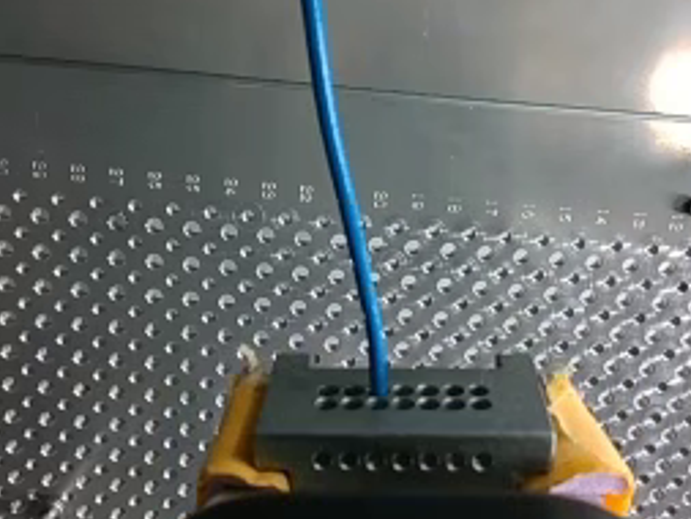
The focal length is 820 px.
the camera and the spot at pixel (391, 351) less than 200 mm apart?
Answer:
No.
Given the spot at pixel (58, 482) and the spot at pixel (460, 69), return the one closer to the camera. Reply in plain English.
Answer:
That would be the spot at pixel (460, 69).
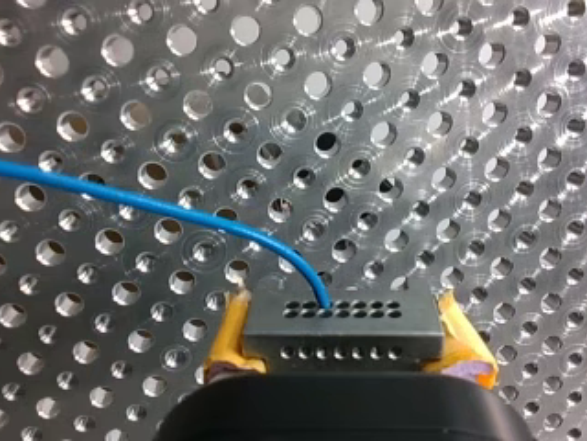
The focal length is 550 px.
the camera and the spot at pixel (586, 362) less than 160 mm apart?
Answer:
No.
